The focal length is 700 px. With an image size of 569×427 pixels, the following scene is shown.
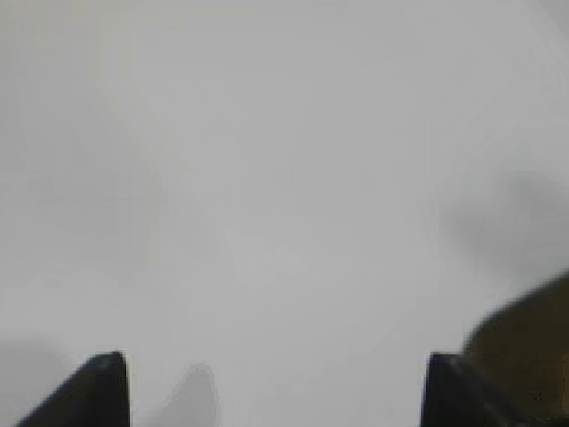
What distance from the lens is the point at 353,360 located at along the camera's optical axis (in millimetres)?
261

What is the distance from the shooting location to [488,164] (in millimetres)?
297

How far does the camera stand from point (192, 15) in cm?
32.9

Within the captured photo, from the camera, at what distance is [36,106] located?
0.306 metres

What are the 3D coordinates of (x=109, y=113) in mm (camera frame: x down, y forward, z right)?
(-43, 305, -76)

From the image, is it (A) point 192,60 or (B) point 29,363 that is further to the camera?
(A) point 192,60

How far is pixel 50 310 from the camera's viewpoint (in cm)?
26.7

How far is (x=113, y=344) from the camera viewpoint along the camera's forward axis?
0.262m

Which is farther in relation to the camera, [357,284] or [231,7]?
[231,7]

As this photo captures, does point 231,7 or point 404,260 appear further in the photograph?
point 231,7

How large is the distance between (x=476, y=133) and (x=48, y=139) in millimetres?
183

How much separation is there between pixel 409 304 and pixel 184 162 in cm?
10.9

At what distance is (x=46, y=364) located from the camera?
0.258m

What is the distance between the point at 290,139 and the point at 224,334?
8.9cm

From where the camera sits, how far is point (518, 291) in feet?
0.900

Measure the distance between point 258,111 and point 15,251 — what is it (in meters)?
0.117

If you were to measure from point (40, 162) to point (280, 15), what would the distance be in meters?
0.128

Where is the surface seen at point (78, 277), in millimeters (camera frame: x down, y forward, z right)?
(25, 273, -81)

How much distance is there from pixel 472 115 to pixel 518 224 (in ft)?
0.173

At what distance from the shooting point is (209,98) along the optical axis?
1.015 feet

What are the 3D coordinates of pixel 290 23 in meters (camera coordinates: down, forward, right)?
(-0.088, 0.328, 0.003)
